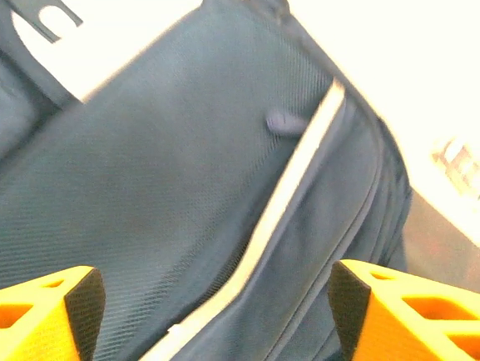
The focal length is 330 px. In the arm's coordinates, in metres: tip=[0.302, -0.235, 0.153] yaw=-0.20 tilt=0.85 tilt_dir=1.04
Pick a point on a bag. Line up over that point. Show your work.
Bag: at (148, 183)
Where the gripper would land: (160, 275)
Offset right in the picture ≈ -0.008 m
Offset up in the picture ≈ 0.046 m
Picture right, in the arm's axes = (cos(yaw), sin(yaw)) = (cos(-0.20), sin(-0.20)) = (0.980, -0.199)
Picture up, in the arm's axes = (-sin(yaw), cos(yaw)) = (0.199, 0.980)
Move = offset right × picture right + offset up × picture up = -0.008 × (0.980, -0.199) + 0.046 × (0.199, 0.980) = (0.001, 0.047) m
Goal = tip + move = (0.302, -0.235) + (0.001, 0.047) = (0.303, -0.188) m
Length of the move = √(0.001² + 0.047²) = 0.047 m
Already lined up (within 0.02 m)? 0.047 ≥ 0.02, so no
